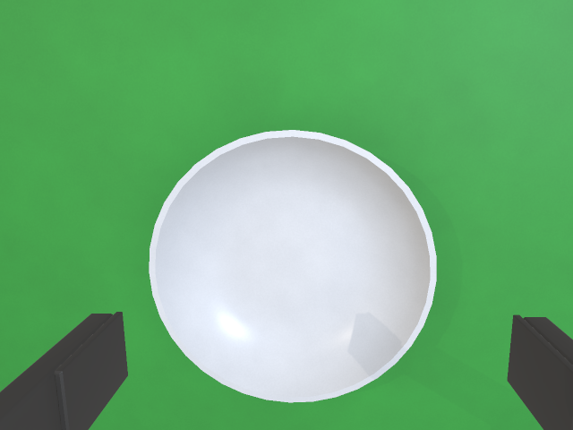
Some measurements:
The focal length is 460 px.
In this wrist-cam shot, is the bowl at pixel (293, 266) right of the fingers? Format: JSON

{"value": false}

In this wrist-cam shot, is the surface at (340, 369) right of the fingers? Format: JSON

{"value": true}

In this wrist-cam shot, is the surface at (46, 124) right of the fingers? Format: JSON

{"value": false}

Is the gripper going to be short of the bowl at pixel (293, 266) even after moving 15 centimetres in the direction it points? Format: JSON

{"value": false}

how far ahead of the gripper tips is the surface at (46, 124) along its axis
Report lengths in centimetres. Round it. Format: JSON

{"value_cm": 12}

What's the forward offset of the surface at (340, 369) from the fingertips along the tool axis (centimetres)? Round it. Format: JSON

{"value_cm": 10}

